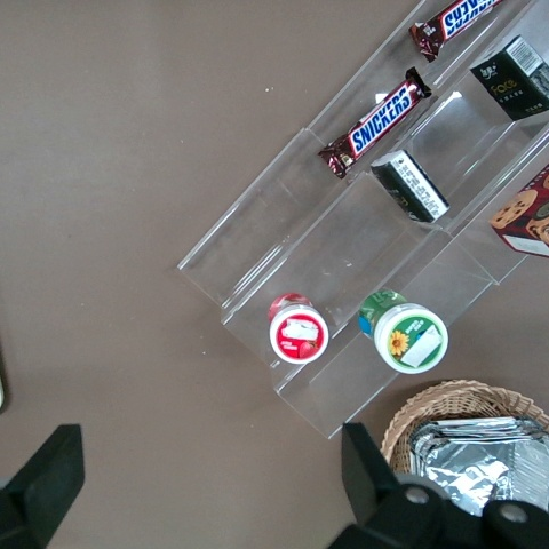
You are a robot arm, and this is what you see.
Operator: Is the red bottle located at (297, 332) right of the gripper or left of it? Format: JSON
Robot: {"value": "right"}
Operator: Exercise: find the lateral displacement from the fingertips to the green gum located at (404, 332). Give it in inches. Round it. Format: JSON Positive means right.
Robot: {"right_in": 5}
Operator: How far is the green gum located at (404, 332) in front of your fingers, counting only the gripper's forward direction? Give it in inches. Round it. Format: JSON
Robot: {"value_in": 8}
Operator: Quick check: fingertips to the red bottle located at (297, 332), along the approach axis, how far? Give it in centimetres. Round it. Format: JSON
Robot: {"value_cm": 26}
